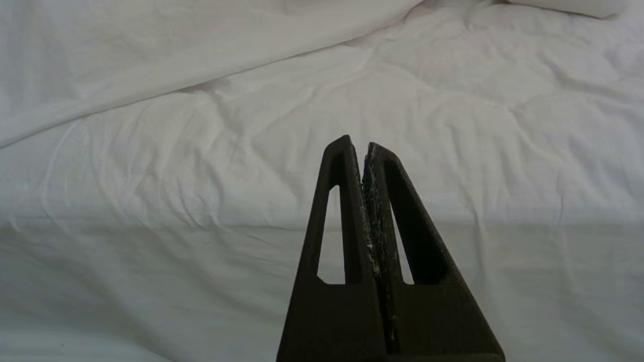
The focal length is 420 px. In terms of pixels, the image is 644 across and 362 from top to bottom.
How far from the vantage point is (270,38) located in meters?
0.504

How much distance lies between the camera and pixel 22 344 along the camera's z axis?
0.502 meters

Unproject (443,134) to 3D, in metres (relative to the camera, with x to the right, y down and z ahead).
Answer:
(0.115, -0.045, 0.400)

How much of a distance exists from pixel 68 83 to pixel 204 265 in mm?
230

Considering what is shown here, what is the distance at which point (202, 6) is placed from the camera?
480 mm

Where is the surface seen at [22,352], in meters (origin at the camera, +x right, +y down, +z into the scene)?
(-0.348, 0.199, 0.500)

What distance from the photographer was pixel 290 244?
388 mm

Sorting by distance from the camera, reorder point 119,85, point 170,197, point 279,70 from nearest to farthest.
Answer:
point 170,197 → point 119,85 → point 279,70

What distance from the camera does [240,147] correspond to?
1.301ft

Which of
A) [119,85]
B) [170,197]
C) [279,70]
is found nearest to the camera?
[170,197]

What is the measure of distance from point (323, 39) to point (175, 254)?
1.004 feet

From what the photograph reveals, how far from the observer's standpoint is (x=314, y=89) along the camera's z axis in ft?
1.476

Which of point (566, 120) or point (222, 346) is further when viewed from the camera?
point (222, 346)

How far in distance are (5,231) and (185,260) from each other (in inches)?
6.48

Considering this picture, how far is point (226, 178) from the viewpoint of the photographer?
1.254 ft

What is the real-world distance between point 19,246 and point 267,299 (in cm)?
23.9

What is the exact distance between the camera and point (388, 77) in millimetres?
474

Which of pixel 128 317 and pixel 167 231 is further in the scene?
pixel 128 317

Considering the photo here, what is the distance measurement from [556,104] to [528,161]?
9.4 cm

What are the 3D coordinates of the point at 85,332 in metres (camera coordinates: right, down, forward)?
(-0.268, 0.171, 0.485)

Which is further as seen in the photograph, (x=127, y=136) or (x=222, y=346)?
(x=222, y=346)

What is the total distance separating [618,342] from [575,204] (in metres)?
0.193

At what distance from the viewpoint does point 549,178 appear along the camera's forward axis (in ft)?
1.229
